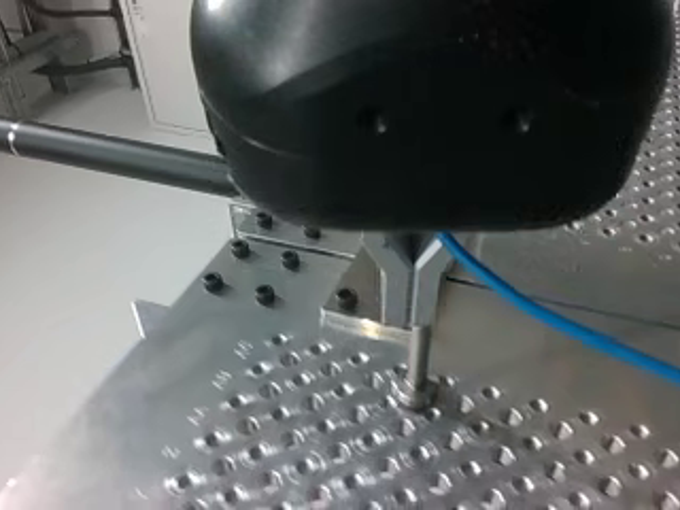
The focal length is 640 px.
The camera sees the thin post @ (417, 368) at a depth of 10.3 inches.
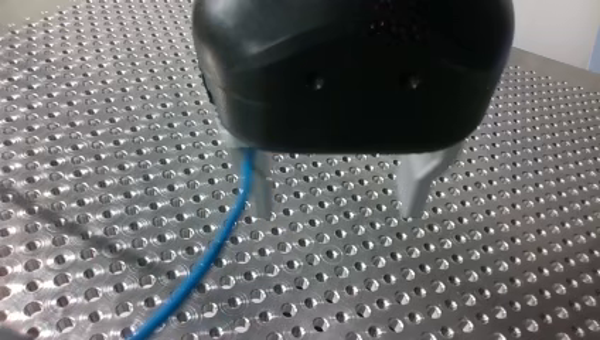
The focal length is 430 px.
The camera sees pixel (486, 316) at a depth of 10.6 inches.
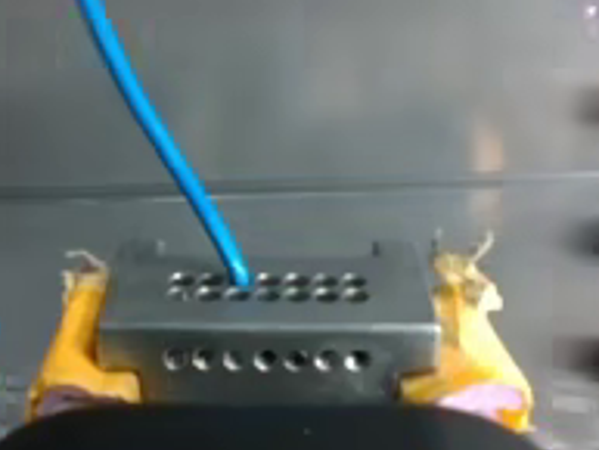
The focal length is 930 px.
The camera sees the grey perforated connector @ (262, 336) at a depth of 4.5 inches.
